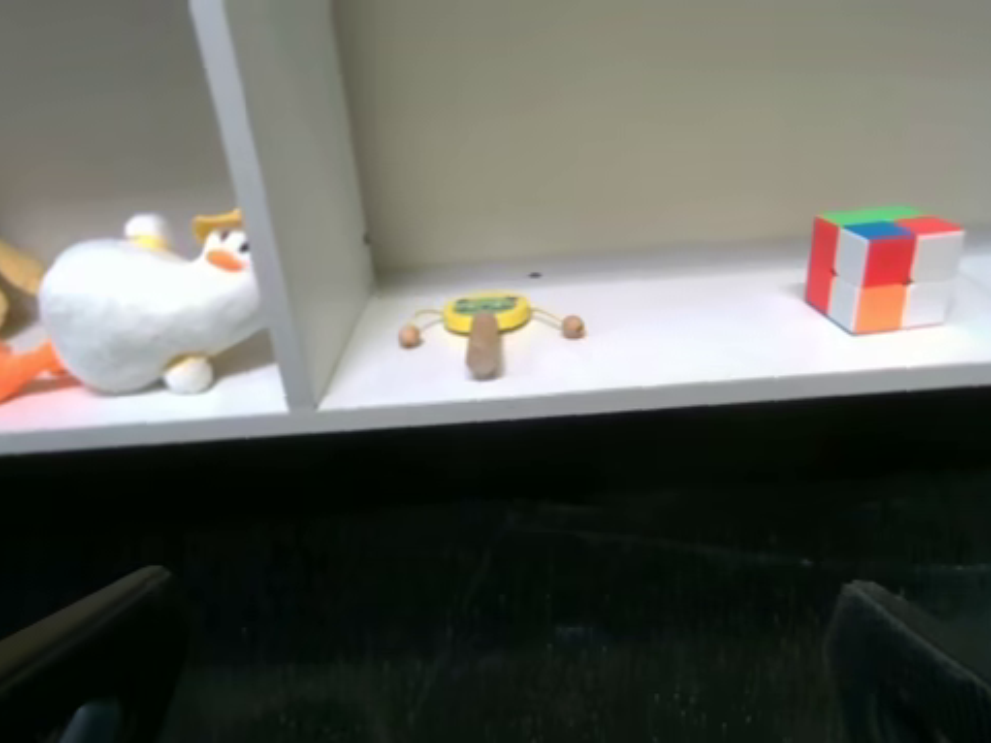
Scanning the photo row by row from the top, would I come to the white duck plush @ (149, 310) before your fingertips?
yes

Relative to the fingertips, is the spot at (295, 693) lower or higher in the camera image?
lower

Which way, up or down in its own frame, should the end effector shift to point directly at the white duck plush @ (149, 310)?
down

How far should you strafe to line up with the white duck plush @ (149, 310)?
left: 17.4 cm

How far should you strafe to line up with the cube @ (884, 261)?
right: 17.6 cm

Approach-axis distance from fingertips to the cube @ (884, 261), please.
24.1 cm

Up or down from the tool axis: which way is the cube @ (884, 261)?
down

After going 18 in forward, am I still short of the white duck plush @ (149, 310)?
no

